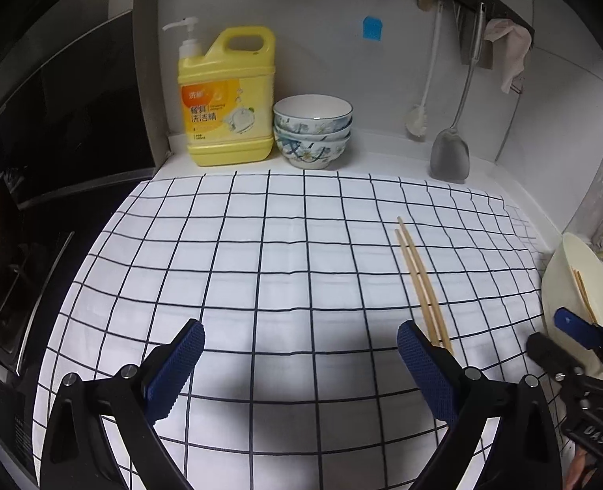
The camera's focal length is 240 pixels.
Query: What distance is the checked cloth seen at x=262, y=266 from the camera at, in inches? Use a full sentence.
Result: Measured from the camera, the checked cloth seen at x=262, y=266 is 8.9 in away.
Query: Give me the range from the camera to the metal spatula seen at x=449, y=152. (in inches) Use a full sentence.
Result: The metal spatula seen at x=449, y=152 is at a depth of 13.5 in.
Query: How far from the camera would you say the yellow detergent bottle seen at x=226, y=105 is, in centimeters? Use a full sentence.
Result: The yellow detergent bottle seen at x=226, y=105 is at a depth of 28.3 cm.
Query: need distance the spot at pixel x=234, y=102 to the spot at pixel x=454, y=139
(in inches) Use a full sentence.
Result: The distance of the spot at pixel x=234, y=102 from the spot at pixel x=454, y=139 is about 14.6 in.
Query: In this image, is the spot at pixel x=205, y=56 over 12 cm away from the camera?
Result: Yes.
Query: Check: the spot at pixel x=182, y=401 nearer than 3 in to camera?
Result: No.
